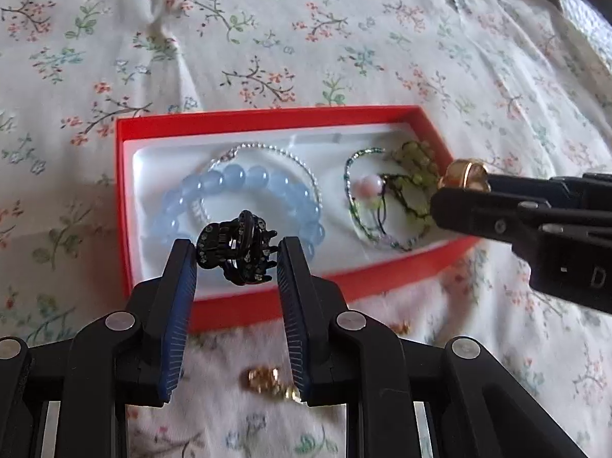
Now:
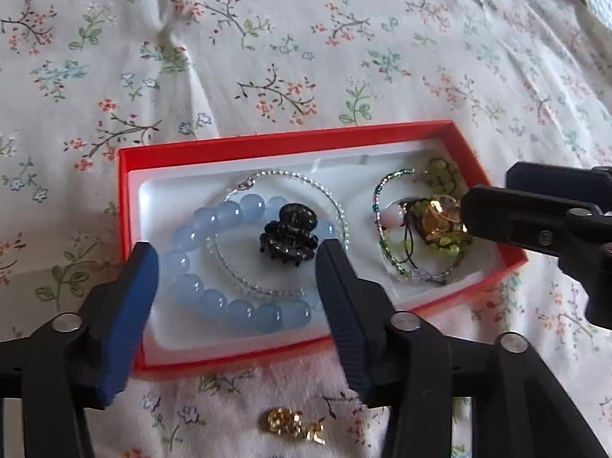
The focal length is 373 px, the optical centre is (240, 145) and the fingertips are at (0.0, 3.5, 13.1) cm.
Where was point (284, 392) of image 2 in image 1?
[263, 350]
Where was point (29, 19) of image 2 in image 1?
[28, 9]
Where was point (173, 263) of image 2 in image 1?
[164, 225]
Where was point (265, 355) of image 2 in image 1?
[246, 314]
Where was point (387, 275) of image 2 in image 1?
[357, 239]
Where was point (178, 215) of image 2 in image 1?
[168, 181]
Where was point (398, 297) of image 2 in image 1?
[368, 259]
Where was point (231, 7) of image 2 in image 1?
[218, 4]
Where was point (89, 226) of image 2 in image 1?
[84, 194]
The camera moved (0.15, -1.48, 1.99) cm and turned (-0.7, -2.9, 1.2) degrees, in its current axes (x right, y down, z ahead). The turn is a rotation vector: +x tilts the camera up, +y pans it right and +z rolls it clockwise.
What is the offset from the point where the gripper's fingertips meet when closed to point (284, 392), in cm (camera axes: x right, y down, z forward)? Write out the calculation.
Same point in image 1: (263, 350)
Lens distortion: too large to triangulate
Depth ≈ 14.3 cm
Right of the camera ≈ 2.0 cm
Down from the camera ≈ 11.3 cm
From the fingertips = (right, down, depth) - fingertips = (2.0, 11.3, 14.3) - (0.0, 3.5, 13.1) = (2.0, 7.8, 1.2) cm
Between the fingers? no
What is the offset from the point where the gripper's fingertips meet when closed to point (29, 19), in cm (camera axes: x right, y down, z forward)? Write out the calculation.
Same point in image 1: (28, 9)
Lens distortion: too large to triangulate
Depth ≈ 26.2 cm
Right of the camera ≈ -17.6 cm
Down from the camera ≈ -10.5 cm
From the fingertips = (right, down, depth) - fingertips = (-17.6, -10.5, 26.2) - (0.0, 3.5, 13.1) = (-17.6, -14.0, 13.1) cm
Between the fingers? no
